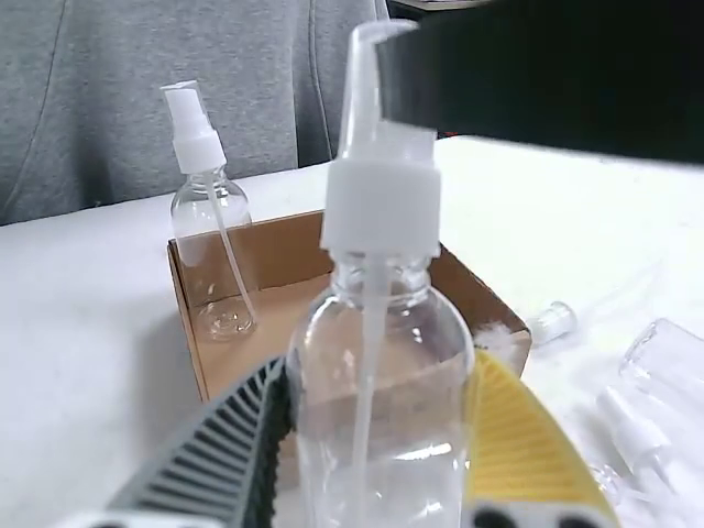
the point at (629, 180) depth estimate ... 49.1 cm
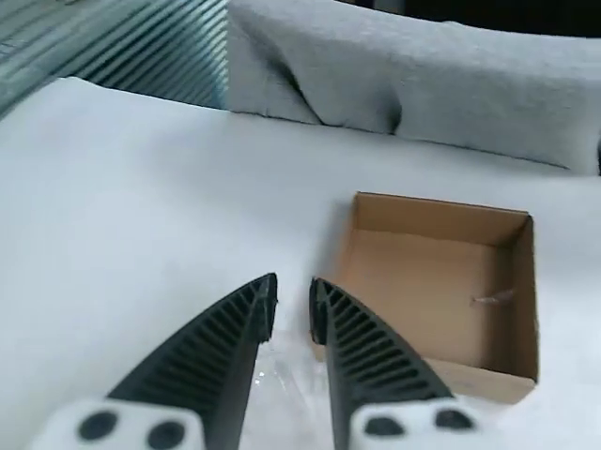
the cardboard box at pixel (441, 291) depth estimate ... 37.4 cm
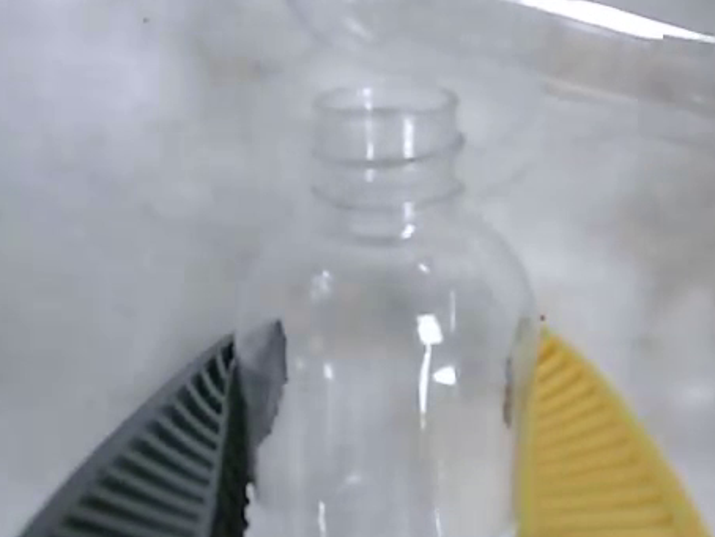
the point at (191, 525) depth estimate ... 9.3 cm
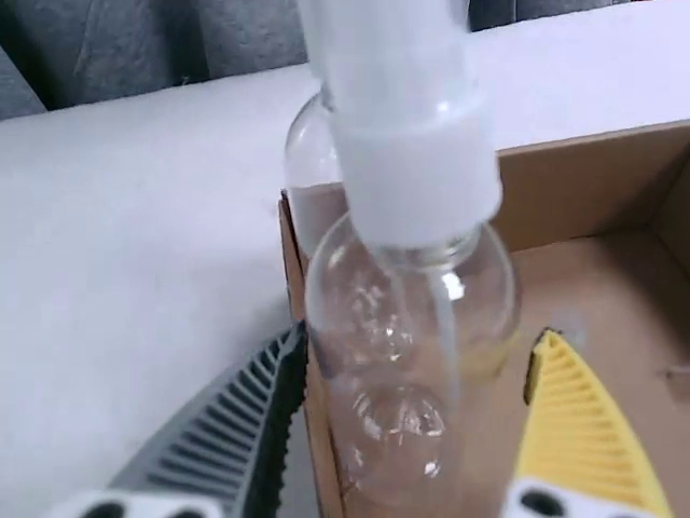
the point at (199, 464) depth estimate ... 8.3 cm
